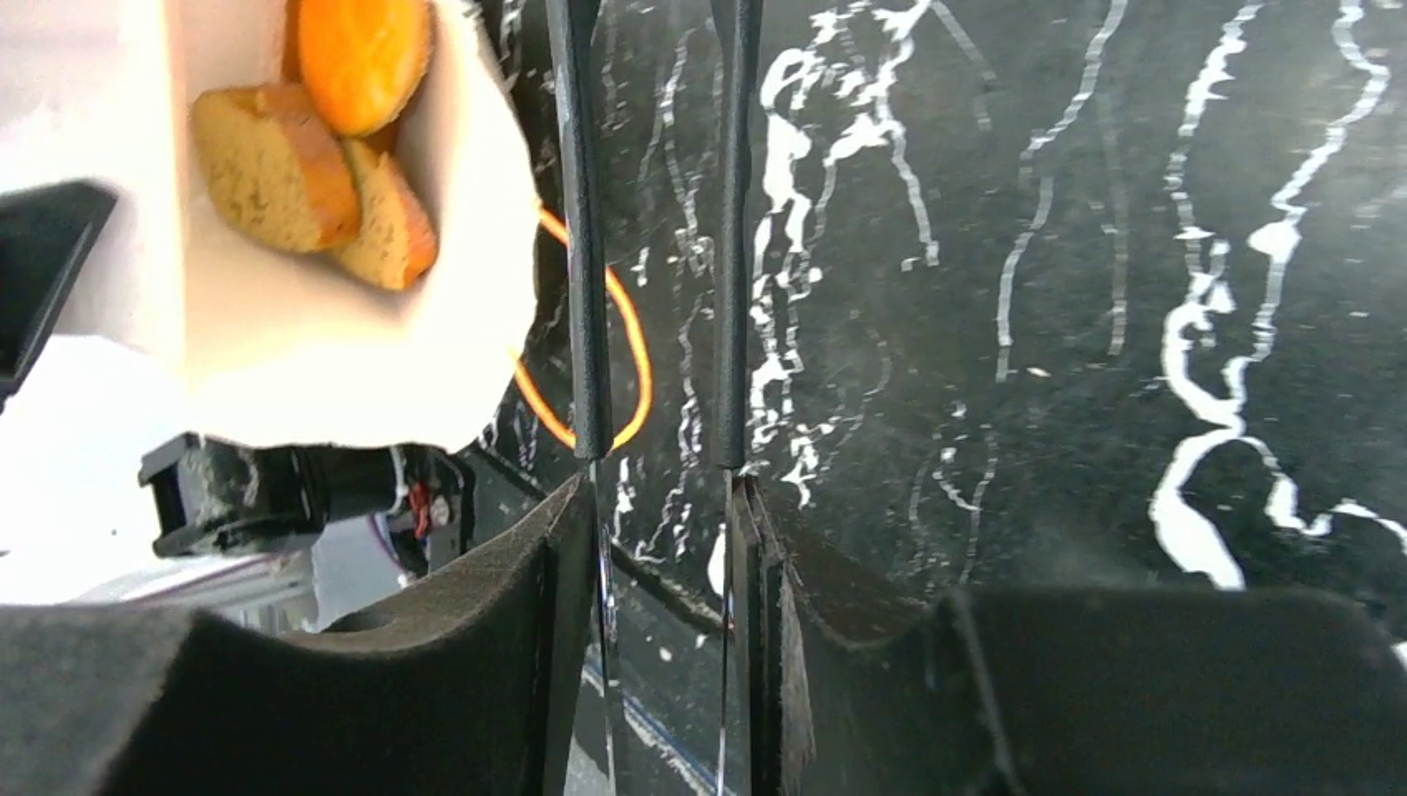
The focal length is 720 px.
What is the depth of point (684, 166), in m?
0.278
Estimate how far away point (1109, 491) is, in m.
0.182
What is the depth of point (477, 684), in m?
0.069
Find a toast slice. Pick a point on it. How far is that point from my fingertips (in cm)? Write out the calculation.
Where the fingertips would meet: pixel (664, 488), depth ≈ 14.9 cm
Toast slice: pixel (276, 173), depth ≈ 34.7 cm
Forward = object depth − fingertip depth = 34.7 − 14.9 = 19.8 cm
Right of the fingertips ≈ -20.0 cm
Down from the fingertips ≈ -13.0 cm
Total distance = √(forward² + right² + down²) = √(19.8² + (-20.0)² + (-13.0)²) = 31.0 cm
